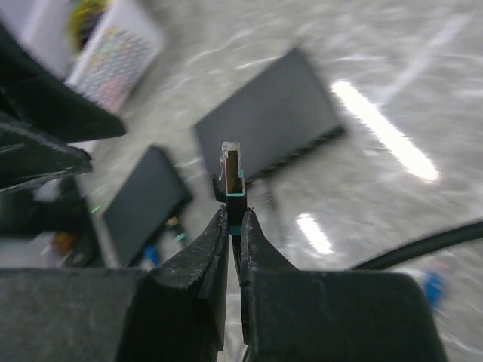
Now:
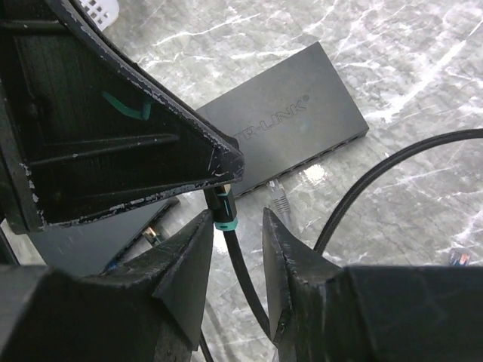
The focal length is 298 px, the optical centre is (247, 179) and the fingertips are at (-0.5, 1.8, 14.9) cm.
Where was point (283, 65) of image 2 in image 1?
[268, 71]
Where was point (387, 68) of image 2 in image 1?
[373, 58]
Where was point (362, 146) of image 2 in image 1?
[343, 143]
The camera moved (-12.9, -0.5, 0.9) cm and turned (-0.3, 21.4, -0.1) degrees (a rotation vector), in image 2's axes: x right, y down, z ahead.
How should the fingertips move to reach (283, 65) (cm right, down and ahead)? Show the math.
Match in image 1: (268, 71)
Lens distortion: small
With the camera's turn undone = (268, 71) rotated by (0.3, -21.4, 0.1) degrees = (154, 64)
Shift in x = 154 - 283 = -129 px
Pixels from centre = 154 - 247 = -93 px
Depth = (focal length * move right - pixels from centre * move ahead) / shift = (298 * (-12.9) - (-93) * 0.9) / (-129) = (-3844.2 - (-83.7)) / (-129) = -3760.5 / (-129) = 29.2 cm
Right of the camera = (x - centre x) * depth / focal length = (283 - 247) * 29.2 / 298 = 3.5 cm
Down from the camera = (y - centre y) * depth / focal length = (65 - 179) * 29.2 / 298 = -11.2 cm
Offset = (right, down, depth) - fingertips = (3.5, -11.2, 29.2) - (-0.5, 1.8, 14.9) = (4.0, -13.0, 14.3) cm
Would the fingertips close on that exact spot? no
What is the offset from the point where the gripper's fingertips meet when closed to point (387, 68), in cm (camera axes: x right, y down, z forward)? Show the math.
Match in image 1: (373, 58)
Lens distortion: small
With the camera's turn undone = (373, 58) rotated by (0.3, -21.4, 0.1) degrees = (255, 66)
Shift in x = 255 - 387 = -132 px
Pixels from centre = 255 - 247 = 8 px
Depth = (focal length * move right - pixels from centre * move ahead) / shift = (298 * (-12.9) - 8 * 0.9) / (-132) = (-3844.2 - 7.2) / (-132) = -3851.4 / (-132) = 29.2 cm
Right of the camera ≈ 13.9 cm
Down from the camera ≈ -11.0 cm
Offset = (right, down, depth) - fingertips = (13.9, -11.0, 29.2) - (-0.5, 1.8, 14.9) = (14.4, -12.8, 14.3) cm
Would the fingertips close on that exact spot? no
